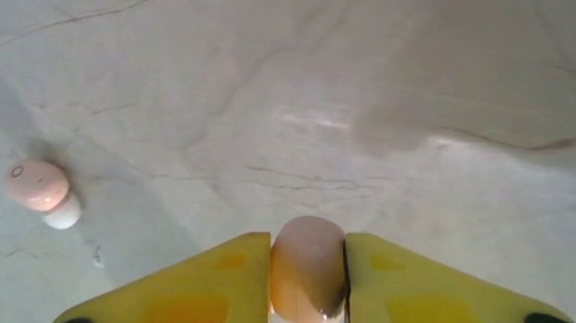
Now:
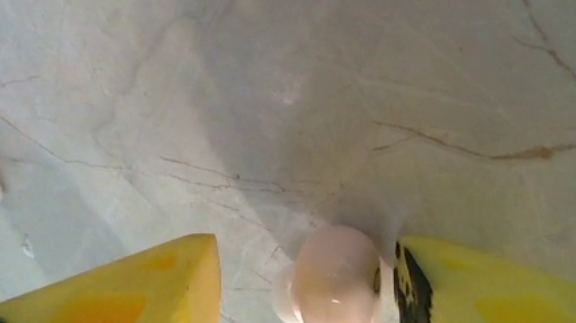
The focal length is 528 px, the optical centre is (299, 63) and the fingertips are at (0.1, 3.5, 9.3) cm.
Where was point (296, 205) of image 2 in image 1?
[368, 198]
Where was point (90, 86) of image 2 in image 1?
[184, 110]
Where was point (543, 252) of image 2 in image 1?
[567, 218]
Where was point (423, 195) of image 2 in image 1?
[475, 180]
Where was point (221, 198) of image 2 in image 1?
[300, 197]
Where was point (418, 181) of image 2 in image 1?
[471, 170]
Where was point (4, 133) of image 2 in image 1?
[91, 154]
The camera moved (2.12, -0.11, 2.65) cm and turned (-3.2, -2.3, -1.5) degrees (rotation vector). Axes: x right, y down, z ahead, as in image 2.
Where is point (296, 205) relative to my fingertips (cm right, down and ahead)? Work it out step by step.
Same point in image 1: (368, 198)
Lens distortion: small
With the camera's turn undone = (368, 198) rotated by (3.2, 2.3, 1.5) degrees = (386, 170)
Shift in x = 386 − 296 = 90 px
Pixels from centre = 386 − 299 = 87 px
Depth = (focal length × move right − pixels from centre × move ahead) ÷ shift = (528 × 2.12 − 87 × 2.65) ÷ 90 = (1119.36 − 230.55) ÷ 90 = 888.81 ÷ 90 = 9.9 cm
Right of the camera = (x − centre x) × depth ÷ focal length = (296 − 299) × 9.9 ÷ 528 = -0.1 cm
Down from the camera = (y − centre y) × depth ÷ focal length = (205 − 63) × 9.9 ÷ 528 = 2.7 cm
Offset = (right, down, depth) − fingertips = (-0.1, 2.7, 9.9) − (0.1, 3.5, 9.3) = (-0.2, -0.8, 0.6) cm
Between the fingers? maybe
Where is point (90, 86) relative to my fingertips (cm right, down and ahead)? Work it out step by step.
Same point in image 1: (184, 110)
Lens distortion: small
With the camera's turn undone = (184, 110) rotated by (3.2, 2.3, 1.5) degrees = (206, 77)
Shift in x = 206 − 90 = 116 px
Pixels from centre = 206 − 299 = -93 px
Depth = (focal length × move right − pixels from centre × move ahead) ÷ shift = (528 × 2.12 − (-93) × 2.65) ÷ 116 = (1119.36 − (-246.45)) ÷ 116 = 1365.81 ÷ 116 = 11.8 cm
Right of the camera = (x − centre x) × depth ÷ focal length = (90 − 299) × 11.8 ÷ 528 = -4.7 cm
Down from the camera = (y − centre y) × depth ÷ focal length = (86 − 63) × 11.8 ÷ 528 = 0.5 cm
Offset = (right, down, depth) − fingertips = (-4.7, 0.5, 11.8) − (0.1, 3.5, 9.3) = (-4.8, -3.0, 2.5) cm
Between the fingers? no
